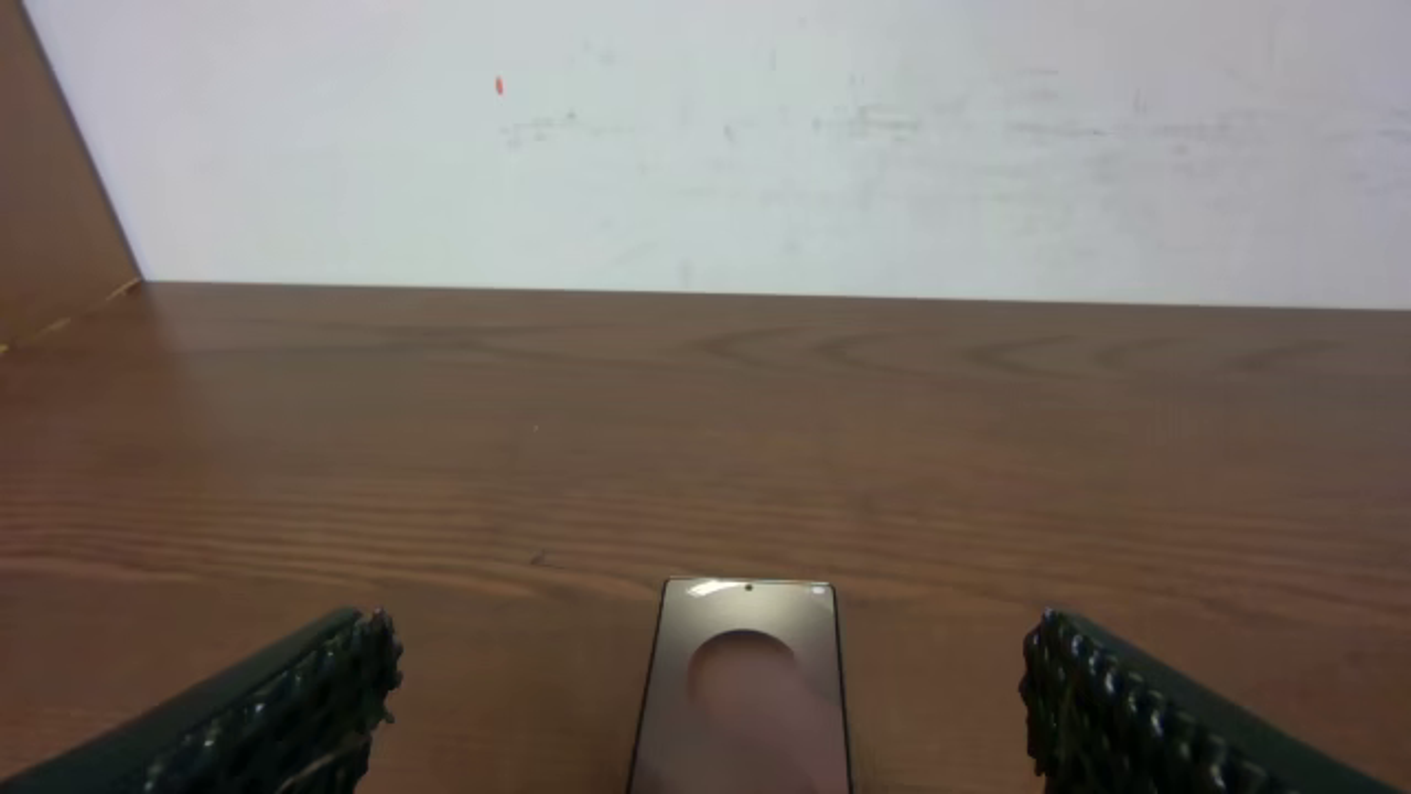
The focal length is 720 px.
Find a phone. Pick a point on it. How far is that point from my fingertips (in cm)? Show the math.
Where the fingertips would meet: pixel (703, 650), depth ~ 9.5 cm
Phone: pixel (741, 726), depth ~ 26.7 cm
Ahead = object depth - fingertip depth = 26.7 - 9.5 = 17.2 cm
Right of the fingertips ~ 1.3 cm
Down from the fingertips ~ 9.0 cm
Total distance = sqrt(ahead**2 + right**2 + down**2) = sqrt(17.2**2 + 1.3**2 + 9.0**2) = 19.5 cm
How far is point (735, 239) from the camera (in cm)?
59.7
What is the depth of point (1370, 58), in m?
0.520
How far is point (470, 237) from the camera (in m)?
0.605
